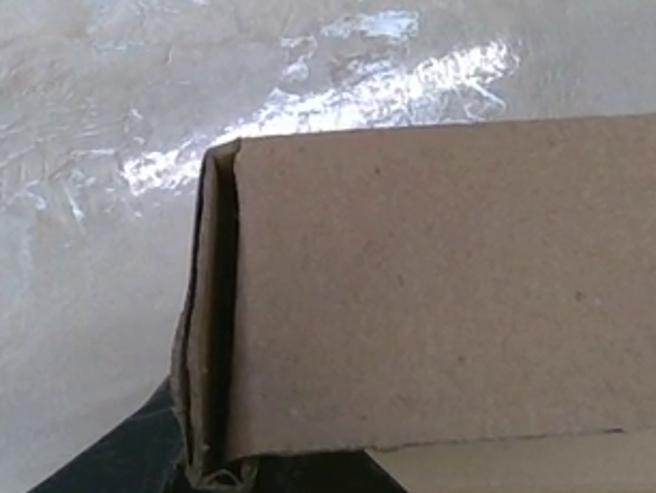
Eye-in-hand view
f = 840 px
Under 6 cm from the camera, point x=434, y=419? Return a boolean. False
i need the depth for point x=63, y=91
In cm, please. It's 26.3 cm away.
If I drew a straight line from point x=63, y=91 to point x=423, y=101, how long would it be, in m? Roughly 0.120 m.
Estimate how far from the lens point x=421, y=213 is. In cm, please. The depth is 8.0 cm.
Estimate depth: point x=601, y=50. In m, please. Looks like 0.302 m.
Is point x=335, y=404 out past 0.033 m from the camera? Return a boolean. True
